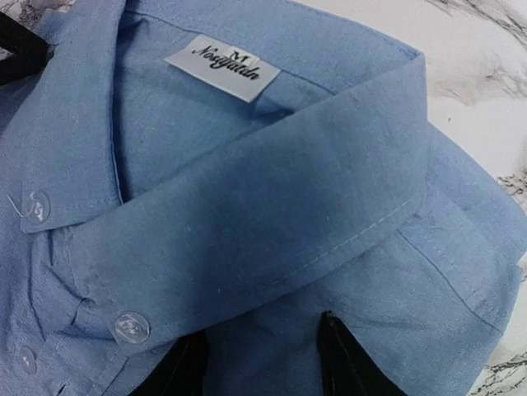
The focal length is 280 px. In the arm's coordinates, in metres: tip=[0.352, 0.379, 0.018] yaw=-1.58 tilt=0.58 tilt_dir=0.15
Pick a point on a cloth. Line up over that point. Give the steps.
Cloth: pixel (184, 208)
Going straight down, the gripper lands at: (259, 339)
Gap right in the image ~ -0.019 m
Gap up in the image ~ 0.047 m
Image right, in the arm's axes = (cos(yaw), sin(yaw)) = (cos(-1.58), sin(-1.58)) = (-0.009, -1.000)
Image up, in the arm's axes = (-sin(yaw), cos(yaw)) = (1.000, -0.009)
Move = gap right * image right + gap up * image up = -0.019 * (-0.009, -1.000) + 0.047 * (1.000, -0.009) = (0.047, 0.019) m
Goal = tip + move = (0.352, 0.379) + (0.047, 0.019) = (0.399, 0.398) m
Distance to move = sqrt(0.047**2 + 0.019**2) = 0.051 m
Already lined up (within 0.02 m)? 0.051 >= 0.02, so no
